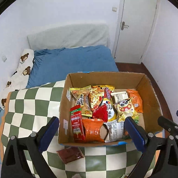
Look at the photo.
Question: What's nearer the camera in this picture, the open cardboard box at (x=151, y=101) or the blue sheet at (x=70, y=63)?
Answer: The open cardboard box, by the look of it.

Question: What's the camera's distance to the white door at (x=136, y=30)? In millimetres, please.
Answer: About 1174 millimetres from the camera.

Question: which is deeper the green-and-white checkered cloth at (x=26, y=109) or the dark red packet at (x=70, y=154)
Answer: The green-and-white checkered cloth is further.

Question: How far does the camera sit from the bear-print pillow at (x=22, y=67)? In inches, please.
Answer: 36.0 inches.

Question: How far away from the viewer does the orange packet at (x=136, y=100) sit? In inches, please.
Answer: Around 12.3 inches.

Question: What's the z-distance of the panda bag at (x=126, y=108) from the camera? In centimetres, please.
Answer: The camera is 27.0 centimetres from the panda bag at (x=126, y=108).

